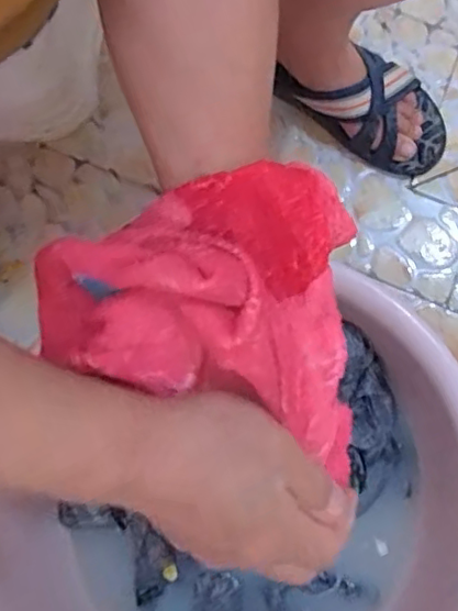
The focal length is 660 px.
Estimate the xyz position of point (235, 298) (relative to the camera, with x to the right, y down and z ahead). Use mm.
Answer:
(4, -5, 309)

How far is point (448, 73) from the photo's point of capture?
688 mm

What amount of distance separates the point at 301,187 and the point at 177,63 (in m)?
0.087

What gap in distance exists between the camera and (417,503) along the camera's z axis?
2.043ft

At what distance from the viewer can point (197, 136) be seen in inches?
13.22

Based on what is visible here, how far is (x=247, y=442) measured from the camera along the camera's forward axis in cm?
32.1

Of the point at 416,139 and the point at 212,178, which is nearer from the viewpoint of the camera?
the point at 212,178

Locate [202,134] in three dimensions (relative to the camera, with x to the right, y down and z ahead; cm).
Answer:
(-1.4, -8.8, 33.5)

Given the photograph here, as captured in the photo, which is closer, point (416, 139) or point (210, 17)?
point (210, 17)

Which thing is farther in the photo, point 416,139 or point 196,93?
point 416,139

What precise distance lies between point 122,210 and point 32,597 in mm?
347

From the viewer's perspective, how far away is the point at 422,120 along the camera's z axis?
0.668 meters

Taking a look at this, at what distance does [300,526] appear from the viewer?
1.124 ft

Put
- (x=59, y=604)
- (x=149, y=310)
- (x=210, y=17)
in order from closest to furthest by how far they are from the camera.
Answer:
(x=210, y=17) → (x=149, y=310) → (x=59, y=604)

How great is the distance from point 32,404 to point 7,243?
45.6 centimetres

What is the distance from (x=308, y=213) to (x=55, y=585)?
0.433 meters

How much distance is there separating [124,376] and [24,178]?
446 millimetres

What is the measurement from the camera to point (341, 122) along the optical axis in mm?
650

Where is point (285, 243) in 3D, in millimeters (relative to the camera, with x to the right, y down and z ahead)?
(29, -32, 333)

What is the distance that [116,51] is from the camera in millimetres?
329

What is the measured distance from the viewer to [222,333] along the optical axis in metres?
0.309

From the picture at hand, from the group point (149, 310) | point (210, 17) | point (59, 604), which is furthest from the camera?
point (59, 604)

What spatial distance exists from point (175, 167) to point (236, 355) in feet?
0.346
